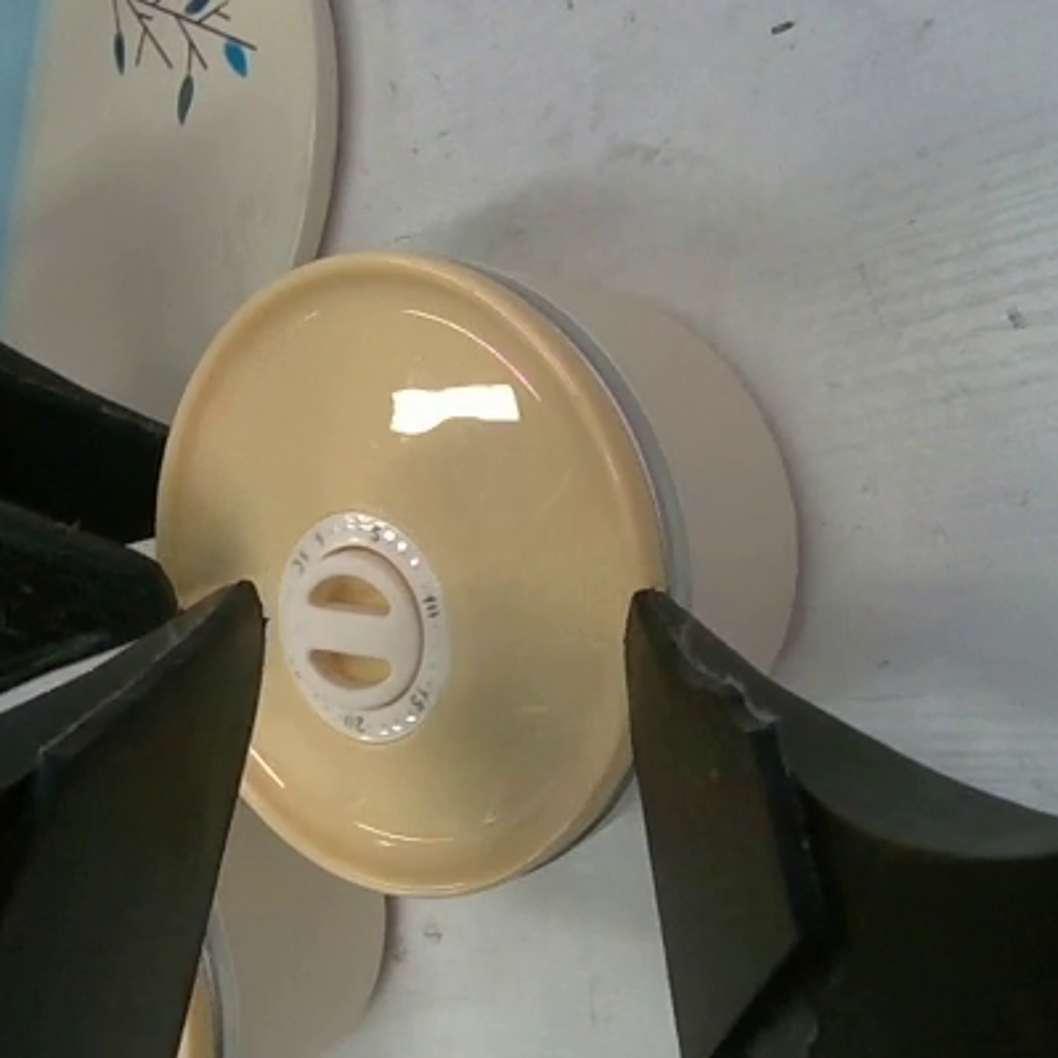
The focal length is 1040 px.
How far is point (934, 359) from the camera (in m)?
0.193
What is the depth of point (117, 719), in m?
0.093
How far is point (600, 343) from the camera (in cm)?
17.4
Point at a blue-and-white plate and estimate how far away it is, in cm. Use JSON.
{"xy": [128, 94], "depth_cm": 31.3}
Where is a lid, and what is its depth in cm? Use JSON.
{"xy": [399, 454], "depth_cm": 17.9}
